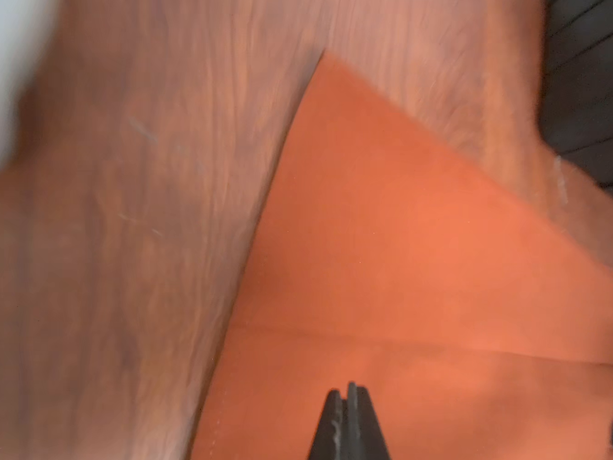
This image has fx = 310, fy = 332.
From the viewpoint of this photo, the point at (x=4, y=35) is one hundred twenty-nine millimetres away.
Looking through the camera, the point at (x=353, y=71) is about one hundred eighty-four millimetres away.
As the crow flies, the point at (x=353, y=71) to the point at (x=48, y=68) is one hundred forty-one millimetres.
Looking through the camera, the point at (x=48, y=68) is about one hundred thirty-three millimetres away.
